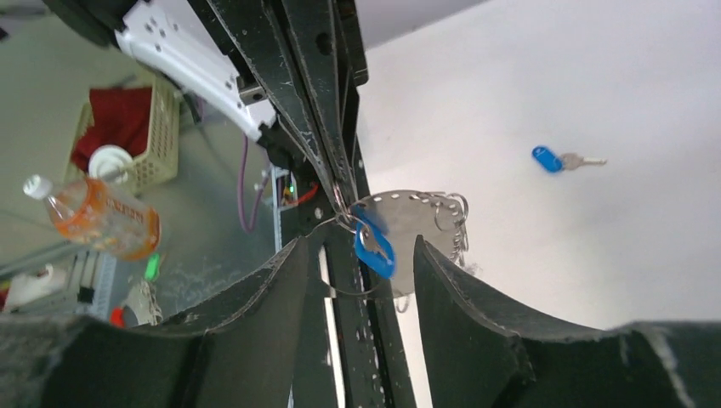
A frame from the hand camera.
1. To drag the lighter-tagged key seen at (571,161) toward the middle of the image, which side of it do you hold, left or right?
left
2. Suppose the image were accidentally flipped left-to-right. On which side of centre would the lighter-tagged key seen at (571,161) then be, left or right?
left
